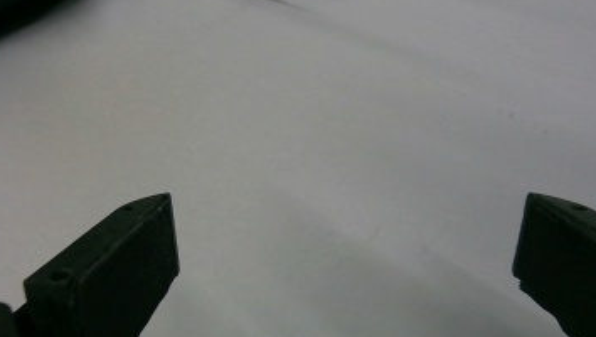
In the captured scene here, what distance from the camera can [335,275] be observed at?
0.426ft

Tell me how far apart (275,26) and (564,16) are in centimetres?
16.0

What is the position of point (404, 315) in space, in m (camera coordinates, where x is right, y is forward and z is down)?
(0.035, 0.117, 0.049)

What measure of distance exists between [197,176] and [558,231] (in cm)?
13.9

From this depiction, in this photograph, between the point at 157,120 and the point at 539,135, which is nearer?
the point at 539,135

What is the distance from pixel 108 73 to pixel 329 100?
0.480ft

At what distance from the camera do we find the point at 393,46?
0.199 meters

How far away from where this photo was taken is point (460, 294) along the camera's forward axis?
118 mm

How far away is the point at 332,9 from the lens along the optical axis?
0.755ft

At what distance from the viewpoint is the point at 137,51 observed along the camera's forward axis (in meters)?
0.244

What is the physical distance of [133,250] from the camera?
2.85 inches

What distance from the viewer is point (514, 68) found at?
0.569 ft

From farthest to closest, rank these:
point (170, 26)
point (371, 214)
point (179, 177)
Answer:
point (170, 26) → point (179, 177) → point (371, 214)

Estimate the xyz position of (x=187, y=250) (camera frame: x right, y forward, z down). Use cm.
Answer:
(-4.4, 14.8, 3.3)

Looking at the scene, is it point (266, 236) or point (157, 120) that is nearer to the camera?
point (266, 236)

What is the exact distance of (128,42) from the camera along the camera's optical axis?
25.2cm

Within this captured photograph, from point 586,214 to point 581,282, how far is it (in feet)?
0.046

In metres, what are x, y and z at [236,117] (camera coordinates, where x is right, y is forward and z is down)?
(-0.031, 0.189, -0.026)

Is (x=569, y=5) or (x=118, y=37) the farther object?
(x=118, y=37)

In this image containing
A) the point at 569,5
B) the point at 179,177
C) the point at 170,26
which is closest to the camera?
the point at 179,177

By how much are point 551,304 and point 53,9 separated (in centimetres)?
37.7

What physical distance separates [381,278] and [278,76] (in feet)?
0.402

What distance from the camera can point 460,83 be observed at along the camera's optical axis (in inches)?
6.83
